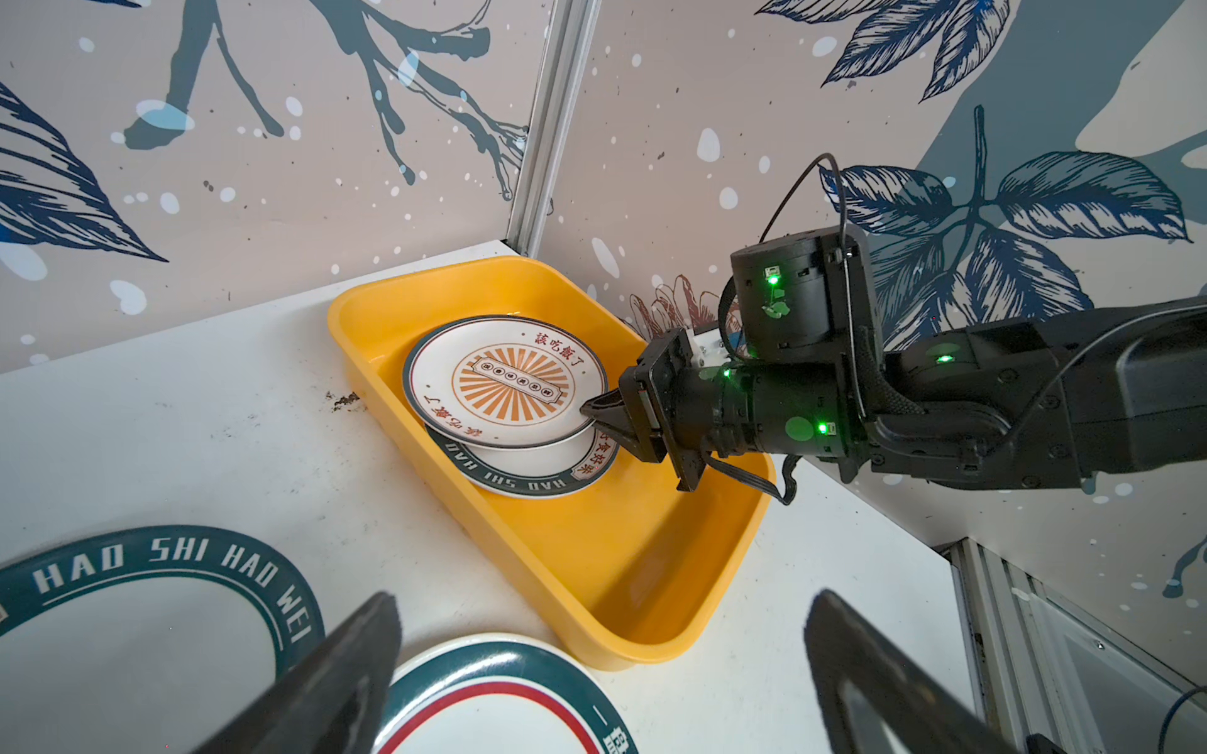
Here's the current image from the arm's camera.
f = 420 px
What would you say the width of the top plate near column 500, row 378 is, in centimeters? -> 18.5 centimeters
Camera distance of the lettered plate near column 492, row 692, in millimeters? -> 246 millimeters
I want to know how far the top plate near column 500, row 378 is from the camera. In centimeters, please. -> 40.2 centimeters
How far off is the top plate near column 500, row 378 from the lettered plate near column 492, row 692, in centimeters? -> 23.1 centimeters
